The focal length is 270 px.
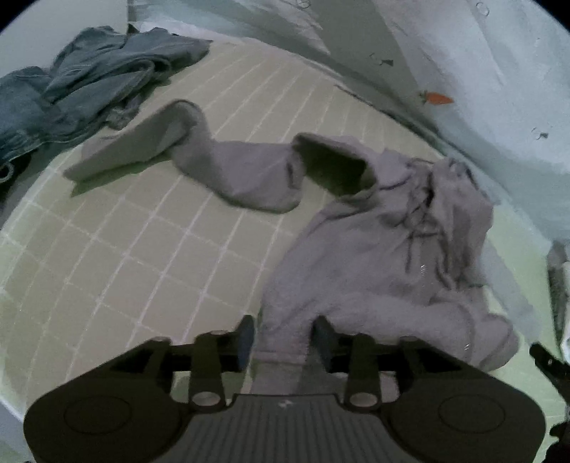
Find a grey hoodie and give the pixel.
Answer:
(385, 256)

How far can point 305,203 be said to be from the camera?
29.3 centimetres

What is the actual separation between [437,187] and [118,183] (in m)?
0.37

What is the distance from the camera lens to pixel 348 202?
10.20 inches

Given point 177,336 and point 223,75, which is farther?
point 223,75

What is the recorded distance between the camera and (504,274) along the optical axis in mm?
409

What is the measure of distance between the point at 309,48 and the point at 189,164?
40.5cm

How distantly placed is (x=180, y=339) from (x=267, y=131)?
278 mm

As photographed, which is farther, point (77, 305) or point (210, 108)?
point (210, 108)

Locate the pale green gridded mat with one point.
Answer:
[142,249]

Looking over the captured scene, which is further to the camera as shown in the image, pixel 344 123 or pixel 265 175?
pixel 344 123

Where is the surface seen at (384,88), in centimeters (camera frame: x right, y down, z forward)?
(20.1, -34.6, 43.4)

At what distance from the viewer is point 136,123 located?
10.43 inches

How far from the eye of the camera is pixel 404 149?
0.44 meters

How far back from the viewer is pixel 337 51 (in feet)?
1.33

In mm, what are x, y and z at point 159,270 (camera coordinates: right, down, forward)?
(-109, 11, 209)

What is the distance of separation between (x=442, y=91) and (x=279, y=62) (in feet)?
1.09

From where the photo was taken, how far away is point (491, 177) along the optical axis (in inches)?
19.49

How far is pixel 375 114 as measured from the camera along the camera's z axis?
46.0cm
